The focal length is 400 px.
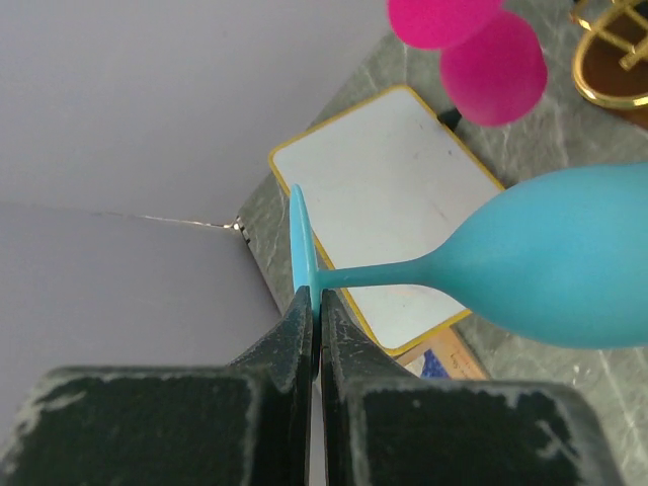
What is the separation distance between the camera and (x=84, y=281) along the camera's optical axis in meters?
0.49

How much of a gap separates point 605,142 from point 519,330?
0.35 meters

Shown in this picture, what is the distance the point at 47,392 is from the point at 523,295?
15.0cm

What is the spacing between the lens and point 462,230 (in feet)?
0.53

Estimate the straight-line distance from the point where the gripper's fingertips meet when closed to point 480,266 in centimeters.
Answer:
6.0

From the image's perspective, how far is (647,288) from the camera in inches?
5.29

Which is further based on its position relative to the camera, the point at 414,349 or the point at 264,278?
the point at 264,278

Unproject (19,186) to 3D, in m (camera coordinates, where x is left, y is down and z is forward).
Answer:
(0.378, -0.073, 0.489)

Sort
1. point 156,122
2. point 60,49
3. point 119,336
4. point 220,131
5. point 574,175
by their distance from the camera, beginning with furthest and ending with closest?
1. point 220,131
2. point 156,122
3. point 119,336
4. point 60,49
5. point 574,175

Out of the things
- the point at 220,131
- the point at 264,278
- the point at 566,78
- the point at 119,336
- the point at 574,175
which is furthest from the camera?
the point at 264,278

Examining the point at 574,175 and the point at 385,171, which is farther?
the point at 385,171

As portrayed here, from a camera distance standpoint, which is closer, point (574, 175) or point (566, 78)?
point (574, 175)

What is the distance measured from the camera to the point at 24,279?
0.45 m

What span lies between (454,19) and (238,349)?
50.2cm

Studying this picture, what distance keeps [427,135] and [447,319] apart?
229 mm

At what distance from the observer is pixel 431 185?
0.45 m

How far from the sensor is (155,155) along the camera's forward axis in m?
0.56

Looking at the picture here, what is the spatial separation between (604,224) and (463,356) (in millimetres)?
358

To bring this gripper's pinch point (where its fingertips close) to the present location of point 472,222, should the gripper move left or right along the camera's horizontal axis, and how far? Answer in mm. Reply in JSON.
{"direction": "right", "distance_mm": 60}

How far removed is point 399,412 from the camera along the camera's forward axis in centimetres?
3.3

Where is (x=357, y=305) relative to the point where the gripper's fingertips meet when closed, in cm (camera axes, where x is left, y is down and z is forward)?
(-3.5, 4.2, 25.8)

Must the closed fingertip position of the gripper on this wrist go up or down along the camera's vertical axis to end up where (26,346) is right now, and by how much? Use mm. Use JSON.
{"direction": "down", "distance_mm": 86}

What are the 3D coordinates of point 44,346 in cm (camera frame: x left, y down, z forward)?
(29.6, 10.7, 41.5)

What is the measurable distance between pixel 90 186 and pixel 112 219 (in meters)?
0.06

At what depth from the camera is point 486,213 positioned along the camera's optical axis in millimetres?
159

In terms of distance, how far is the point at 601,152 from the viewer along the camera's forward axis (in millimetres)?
403

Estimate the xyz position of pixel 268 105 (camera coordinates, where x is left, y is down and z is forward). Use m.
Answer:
(0.080, -0.208, 0.588)
